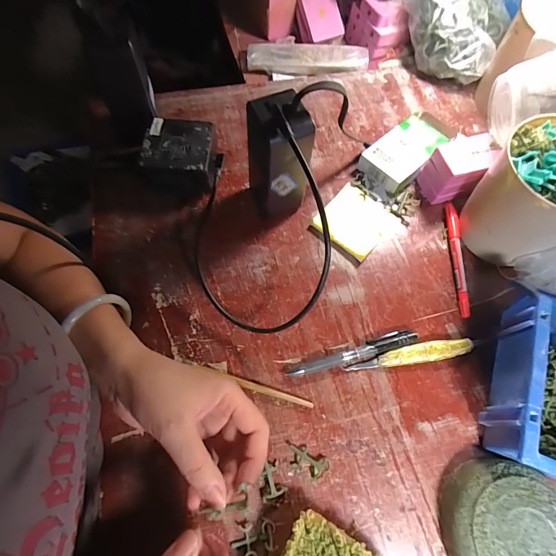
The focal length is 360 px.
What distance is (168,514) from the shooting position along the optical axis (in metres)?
0.298

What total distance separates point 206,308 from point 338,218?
0.185m

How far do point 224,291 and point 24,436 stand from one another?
21.6 cm

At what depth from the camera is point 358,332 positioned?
37.7cm

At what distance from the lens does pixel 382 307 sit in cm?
38.9

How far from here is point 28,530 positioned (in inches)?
7.96

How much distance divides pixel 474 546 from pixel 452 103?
1.715 ft

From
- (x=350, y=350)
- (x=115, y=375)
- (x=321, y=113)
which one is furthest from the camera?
(x=321, y=113)

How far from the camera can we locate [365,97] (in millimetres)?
507

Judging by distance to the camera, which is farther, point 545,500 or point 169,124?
point 169,124

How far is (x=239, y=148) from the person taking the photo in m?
0.470

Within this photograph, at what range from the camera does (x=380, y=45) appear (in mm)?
532

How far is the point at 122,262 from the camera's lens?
40.0cm

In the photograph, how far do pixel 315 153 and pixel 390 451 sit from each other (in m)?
0.357

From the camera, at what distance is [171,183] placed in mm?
419

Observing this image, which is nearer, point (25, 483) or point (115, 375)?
point (25, 483)

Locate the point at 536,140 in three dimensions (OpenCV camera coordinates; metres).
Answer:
(0.234, -0.125, 0.323)

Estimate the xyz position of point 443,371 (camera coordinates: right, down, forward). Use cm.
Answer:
(16.9, 9.6, 36.3)

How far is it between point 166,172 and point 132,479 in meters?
0.308

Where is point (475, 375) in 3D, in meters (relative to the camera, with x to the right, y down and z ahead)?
(0.202, 0.100, 0.364)

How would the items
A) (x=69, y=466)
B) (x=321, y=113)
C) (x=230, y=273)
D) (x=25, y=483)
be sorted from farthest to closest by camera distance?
1. (x=321, y=113)
2. (x=230, y=273)
3. (x=69, y=466)
4. (x=25, y=483)

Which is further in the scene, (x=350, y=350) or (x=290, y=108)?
(x=350, y=350)

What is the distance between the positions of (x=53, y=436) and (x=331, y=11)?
652mm
